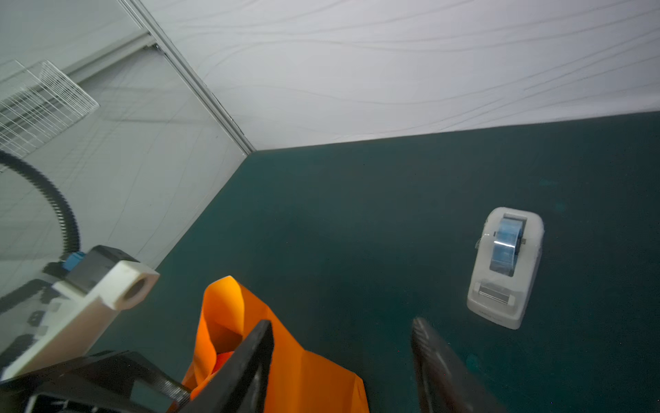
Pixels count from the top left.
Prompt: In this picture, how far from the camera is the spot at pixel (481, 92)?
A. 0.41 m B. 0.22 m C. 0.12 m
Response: A

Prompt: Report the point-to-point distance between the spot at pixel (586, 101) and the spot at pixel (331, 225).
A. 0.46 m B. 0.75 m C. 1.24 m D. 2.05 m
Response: A

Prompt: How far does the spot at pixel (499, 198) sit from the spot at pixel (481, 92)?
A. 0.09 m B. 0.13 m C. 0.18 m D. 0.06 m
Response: C

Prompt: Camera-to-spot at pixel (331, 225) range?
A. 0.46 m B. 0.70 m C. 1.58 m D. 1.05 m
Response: A

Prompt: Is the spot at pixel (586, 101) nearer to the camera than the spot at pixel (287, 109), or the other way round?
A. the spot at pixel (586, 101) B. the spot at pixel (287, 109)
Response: A

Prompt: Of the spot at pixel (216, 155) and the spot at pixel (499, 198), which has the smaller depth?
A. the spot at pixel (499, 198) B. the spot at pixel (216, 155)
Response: A

